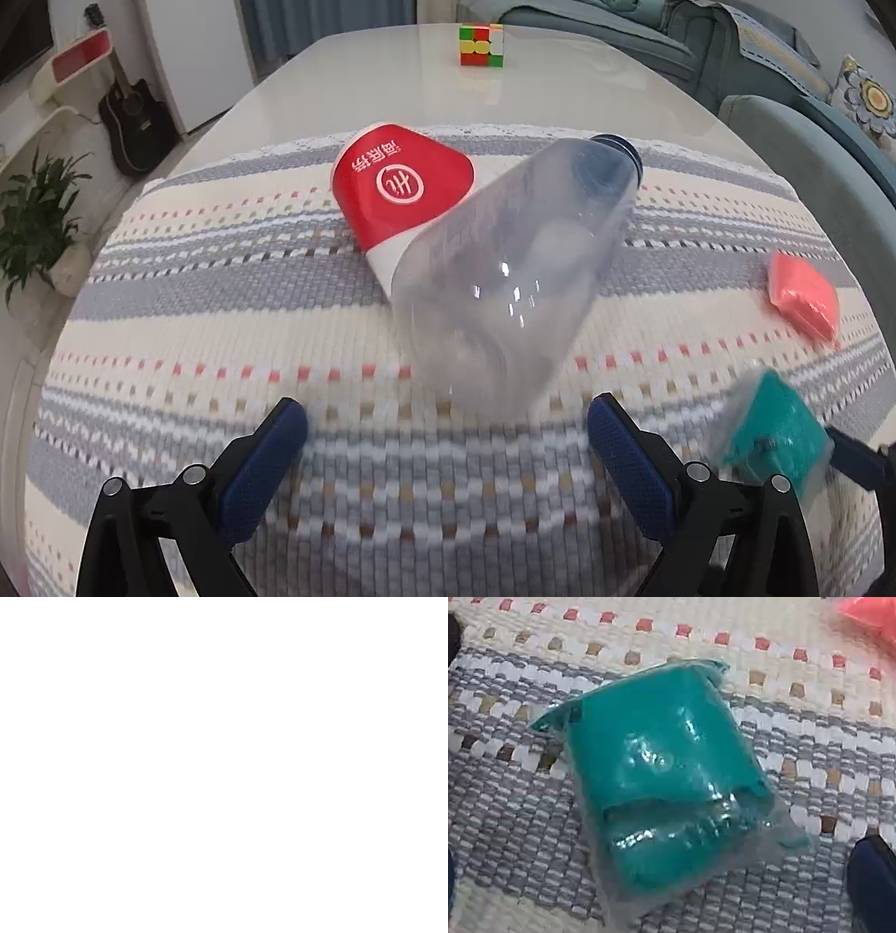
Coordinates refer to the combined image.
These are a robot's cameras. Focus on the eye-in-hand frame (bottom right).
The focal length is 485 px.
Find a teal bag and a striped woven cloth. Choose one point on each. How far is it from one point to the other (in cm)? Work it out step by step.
Teal bag: at (673, 792), depth ≈ 9.6 cm
Striped woven cloth: at (797, 917), depth ≈ 10.4 cm
Offset across the image ≈ 4.5 cm
Depth offset = 10.4 - 9.6 = 0.8 cm
Straight-line distance = √(offset across the image² + depth offset²) = √(4.5² + 0.8²) = 4.6 cm
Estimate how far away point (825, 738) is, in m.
0.133
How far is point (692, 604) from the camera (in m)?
0.164
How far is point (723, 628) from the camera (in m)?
0.157
